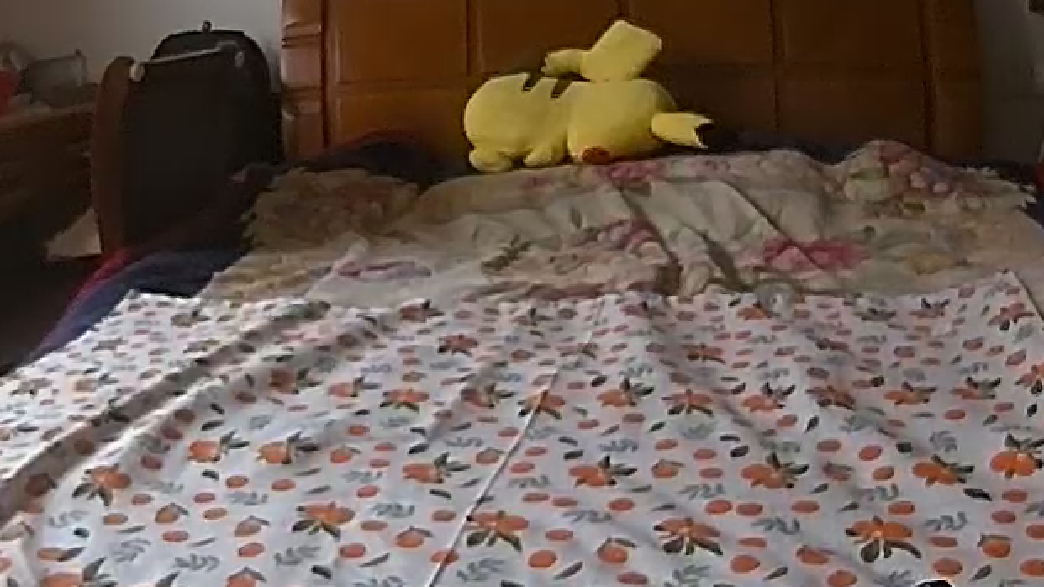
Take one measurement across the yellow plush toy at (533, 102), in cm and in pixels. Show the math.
Physical size ≈ 37.7 cm
Opposite edges: (465, 114), (657, 83)
Apparent size = √((657 − 465)² + (114 − 83)²) = 194 px
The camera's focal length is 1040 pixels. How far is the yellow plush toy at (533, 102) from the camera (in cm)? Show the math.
Depth = focal length × physical size ÷ apparent size = 1040 × 37.7 ÷ 194 = 202.1 cm
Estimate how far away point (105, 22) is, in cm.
239.2
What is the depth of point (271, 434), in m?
0.934
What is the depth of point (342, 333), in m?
1.186
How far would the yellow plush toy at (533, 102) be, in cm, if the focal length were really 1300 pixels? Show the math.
Depth = focal length × physical size ÷ apparent size = 1300 × 37.7 ÷ 194 = 252.6 cm
